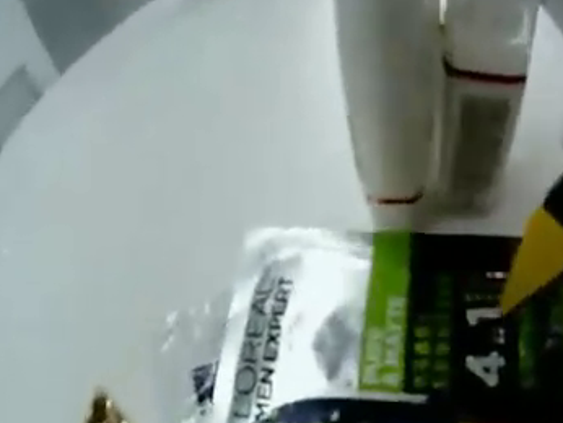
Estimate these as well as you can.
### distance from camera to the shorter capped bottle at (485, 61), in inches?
Estimated at 3.4 in.

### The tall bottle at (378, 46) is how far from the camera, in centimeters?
Depth: 7.9 cm.

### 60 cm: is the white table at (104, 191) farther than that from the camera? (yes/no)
No

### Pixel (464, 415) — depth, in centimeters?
Looks like 9.5 cm.

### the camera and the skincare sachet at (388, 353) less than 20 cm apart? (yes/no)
Yes

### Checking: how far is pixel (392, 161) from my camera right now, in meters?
I'd estimate 0.113 m.

